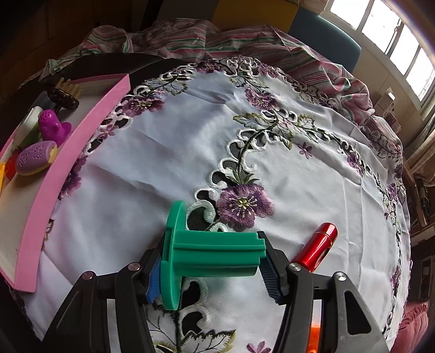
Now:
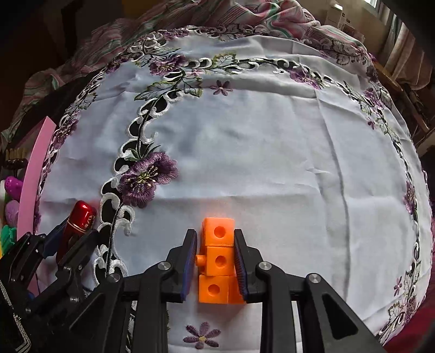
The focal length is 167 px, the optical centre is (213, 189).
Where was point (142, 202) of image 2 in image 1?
[241, 226]
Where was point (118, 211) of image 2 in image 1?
[211, 226]
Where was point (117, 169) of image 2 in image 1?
[214, 181]
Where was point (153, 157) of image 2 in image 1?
[253, 188]
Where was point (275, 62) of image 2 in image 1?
[340, 142]
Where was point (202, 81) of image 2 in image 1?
[294, 136]
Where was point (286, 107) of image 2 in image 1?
[341, 186]
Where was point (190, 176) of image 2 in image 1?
[280, 218]
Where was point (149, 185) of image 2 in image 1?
[249, 213]
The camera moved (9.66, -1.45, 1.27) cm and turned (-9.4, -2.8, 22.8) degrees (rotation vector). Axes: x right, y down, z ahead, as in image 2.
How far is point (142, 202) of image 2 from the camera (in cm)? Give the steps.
Same point in image 1: (241, 226)
Lens distortion: too large to triangulate
Depth by eye ≈ 13.4 cm
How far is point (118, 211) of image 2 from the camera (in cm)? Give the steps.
Same point in image 1: (211, 226)
Lens distortion: too large to triangulate
Depth by eye ≈ 13.1 cm
